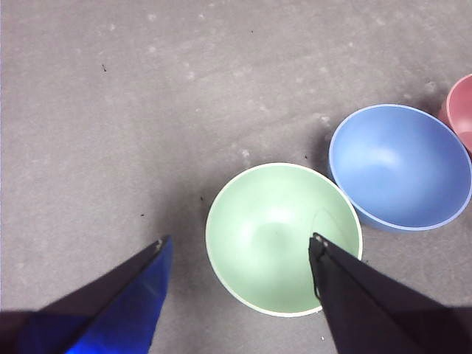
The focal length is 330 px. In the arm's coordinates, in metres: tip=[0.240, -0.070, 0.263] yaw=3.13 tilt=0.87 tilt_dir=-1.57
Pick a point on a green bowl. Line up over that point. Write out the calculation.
Green bowl: at (284, 237)
Spot straight below the gripper: (246, 321)
Error right in the picture: about 0.045 m
Error up in the picture: about 0.090 m
Picture right, in the arm's axes = (cos(yaw), sin(yaw)) = (cos(3.13), sin(3.13)) = (-1.000, 0.012)
Picture up, in the arm's axes = (-sin(yaw), cos(yaw)) = (-0.012, -1.000)
Move = error right * picture right + error up * picture up = 0.045 * (-1.000, 0.012) + 0.090 * (-0.012, -1.000) = (-0.046, -0.089) m
Target = tip + move = (0.240, -0.070) + (-0.046, -0.089) = (0.194, -0.159) m
Length of the move = sqrt((-0.046)^2 + (-0.089)^2) = 0.100 m
Already lined up (within 0.02 m)? 0.100 >= 0.02, so no
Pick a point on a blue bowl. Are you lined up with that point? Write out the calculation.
Blue bowl: at (402, 166)
Spot straight below the gripper: (246, 321)
Error right in the picture: about 0.199 m
Error up in the picture: about 0.179 m
Picture right, in the arm's axes = (cos(yaw), sin(yaw)) = (cos(3.13), sin(3.13)) = (-1.000, 0.012)
Picture up, in the arm's axes = (-sin(yaw), cos(yaw)) = (-0.012, -1.000)
Move = error right * picture right + error up * picture up = 0.199 * (-1.000, 0.012) + 0.179 * (-0.012, -1.000) = (-0.201, -0.177) m
Target = tip + move = (0.240, -0.070) + (-0.201, -0.177) = (0.039, -0.247) m
Length of the move = sqrt((-0.201)^2 + (-0.177)^2) = 0.268 m
Lined up (within 0.02 m)? 0.268 >= 0.02, so no
